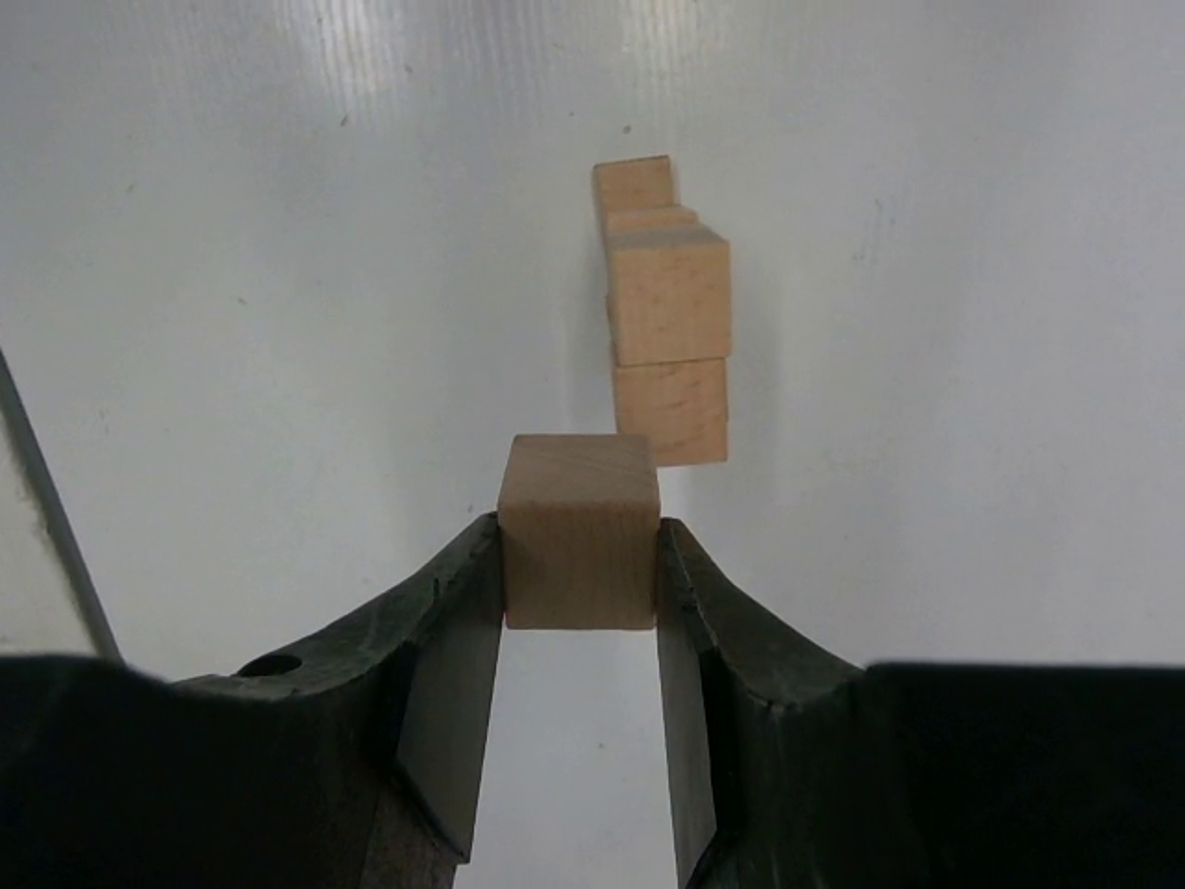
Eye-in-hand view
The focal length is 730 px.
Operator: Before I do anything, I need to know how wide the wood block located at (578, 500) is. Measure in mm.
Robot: 28 mm.
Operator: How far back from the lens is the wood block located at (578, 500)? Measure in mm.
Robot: 134 mm.
